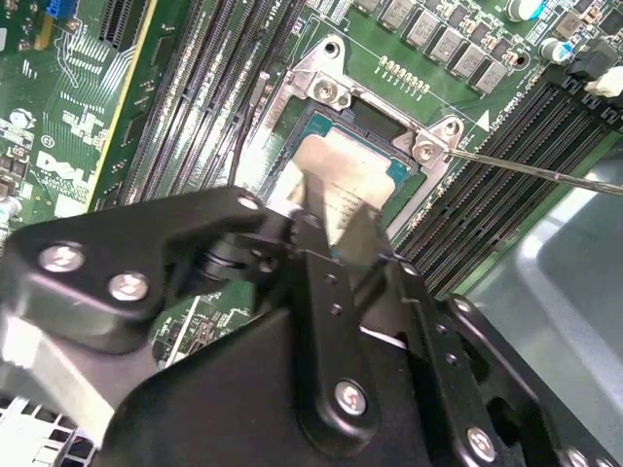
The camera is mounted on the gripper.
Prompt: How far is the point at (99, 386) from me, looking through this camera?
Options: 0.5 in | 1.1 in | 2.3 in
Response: 2.3 in

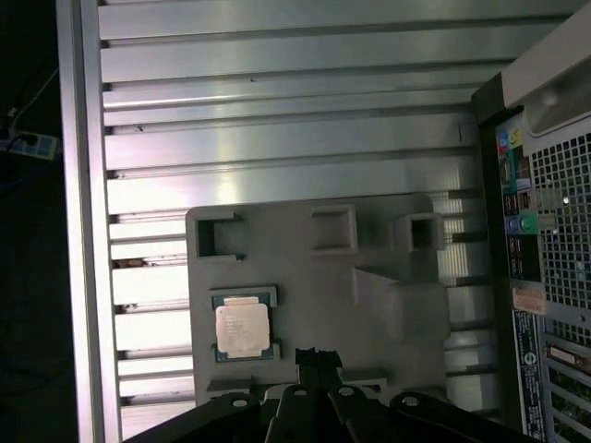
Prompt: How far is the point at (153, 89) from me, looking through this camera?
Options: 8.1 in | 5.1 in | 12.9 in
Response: 12.9 in

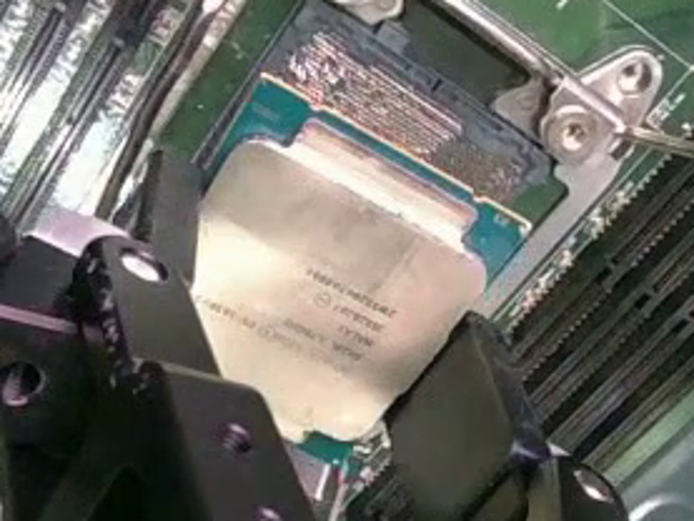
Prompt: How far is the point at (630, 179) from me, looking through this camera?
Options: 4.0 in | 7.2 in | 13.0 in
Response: 7.2 in

